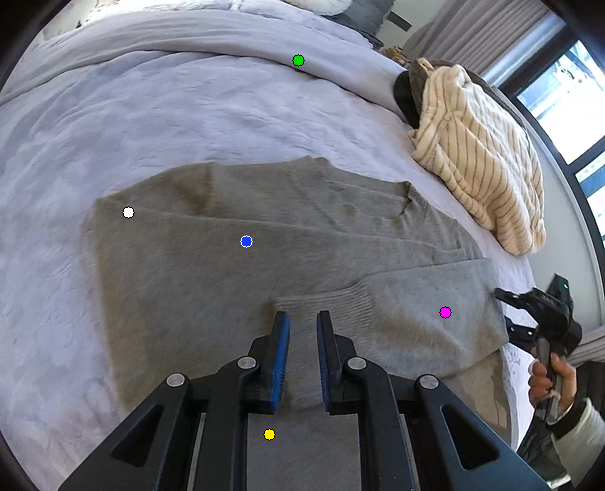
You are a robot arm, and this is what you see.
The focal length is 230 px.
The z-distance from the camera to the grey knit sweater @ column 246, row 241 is 16.5 centimeters.
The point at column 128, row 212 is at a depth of 13.6 centimeters.
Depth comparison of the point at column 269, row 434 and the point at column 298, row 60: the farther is the point at column 298, row 60.
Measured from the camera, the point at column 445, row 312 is 21.5 centimeters away.
